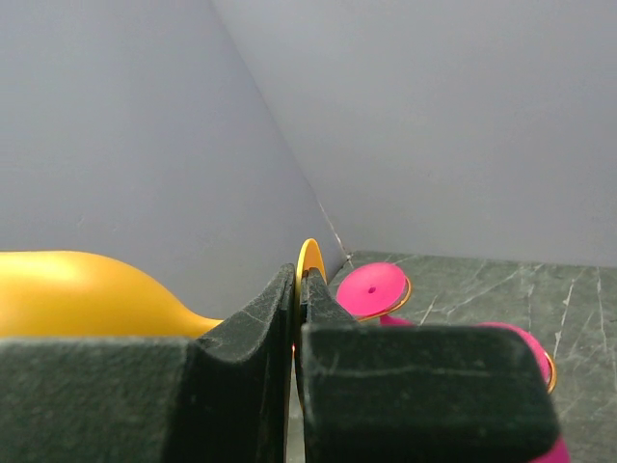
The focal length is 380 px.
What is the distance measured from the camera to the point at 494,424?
0.03m

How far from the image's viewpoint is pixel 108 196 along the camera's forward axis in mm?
617

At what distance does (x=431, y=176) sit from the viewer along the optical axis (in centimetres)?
73.2

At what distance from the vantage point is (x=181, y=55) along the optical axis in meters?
0.71

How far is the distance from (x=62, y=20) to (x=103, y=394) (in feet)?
2.39

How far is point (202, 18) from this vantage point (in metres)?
0.74

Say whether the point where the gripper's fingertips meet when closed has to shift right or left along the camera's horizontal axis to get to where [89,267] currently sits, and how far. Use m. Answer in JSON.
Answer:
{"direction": "left", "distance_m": 0.095}

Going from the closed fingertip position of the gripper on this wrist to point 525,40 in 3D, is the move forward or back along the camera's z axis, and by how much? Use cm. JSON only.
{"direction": "forward", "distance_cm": 35.4}

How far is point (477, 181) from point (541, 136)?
0.14 meters

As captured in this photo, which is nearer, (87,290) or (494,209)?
(87,290)

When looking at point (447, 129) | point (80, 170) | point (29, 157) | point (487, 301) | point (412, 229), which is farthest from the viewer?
point (412, 229)

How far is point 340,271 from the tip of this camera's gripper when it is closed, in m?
0.84

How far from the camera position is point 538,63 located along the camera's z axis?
0.51 m

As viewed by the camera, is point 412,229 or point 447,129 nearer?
point 447,129

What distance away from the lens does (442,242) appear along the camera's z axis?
2.717ft

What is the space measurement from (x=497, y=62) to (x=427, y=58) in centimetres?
10.5

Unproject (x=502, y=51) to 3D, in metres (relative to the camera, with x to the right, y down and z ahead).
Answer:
(0.263, -0.249, 0.527)

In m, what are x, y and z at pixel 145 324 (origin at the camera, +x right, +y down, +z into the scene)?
(-0.069, 0.039, 0.153)

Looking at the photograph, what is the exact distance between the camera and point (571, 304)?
2.027 feet

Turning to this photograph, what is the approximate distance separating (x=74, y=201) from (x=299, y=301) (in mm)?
607

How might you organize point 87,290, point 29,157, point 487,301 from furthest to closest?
1. point 487,301
2. point 29,157
3. point 87,290

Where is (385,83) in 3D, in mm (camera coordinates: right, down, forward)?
(121, -254, 661)

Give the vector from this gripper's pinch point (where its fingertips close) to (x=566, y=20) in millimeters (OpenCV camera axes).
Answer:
(314, -275, 316)

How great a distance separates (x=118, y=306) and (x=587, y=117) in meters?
0.61

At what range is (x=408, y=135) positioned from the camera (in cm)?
70.3

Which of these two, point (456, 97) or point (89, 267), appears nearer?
point (89, 267)

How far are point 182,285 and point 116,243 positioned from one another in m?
0.14
